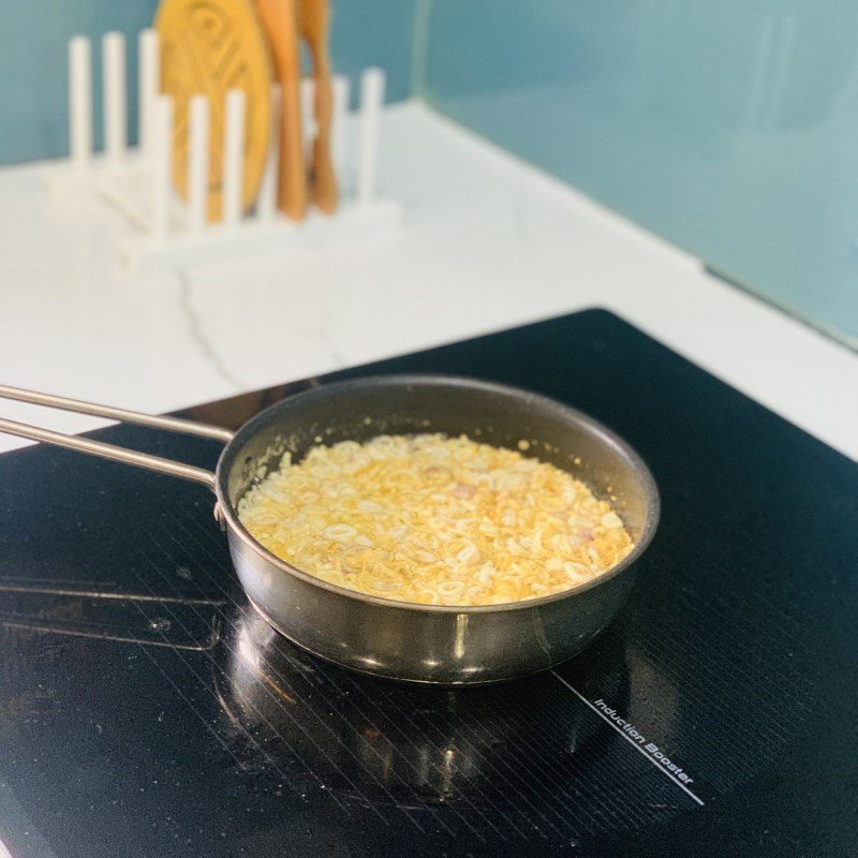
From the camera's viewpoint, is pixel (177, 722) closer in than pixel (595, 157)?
Yes.
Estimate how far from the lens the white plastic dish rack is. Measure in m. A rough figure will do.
1.3 m.
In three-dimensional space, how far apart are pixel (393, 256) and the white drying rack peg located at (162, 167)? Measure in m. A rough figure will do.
0.2 m.
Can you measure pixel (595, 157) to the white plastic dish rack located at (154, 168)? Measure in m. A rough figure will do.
0.3 m.
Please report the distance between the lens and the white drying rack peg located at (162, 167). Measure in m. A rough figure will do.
1.3 m.
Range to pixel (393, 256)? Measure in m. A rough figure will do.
1.4 m.
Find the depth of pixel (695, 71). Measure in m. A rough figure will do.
1.3 m.
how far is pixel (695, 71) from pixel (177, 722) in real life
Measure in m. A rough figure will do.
0.6 m.
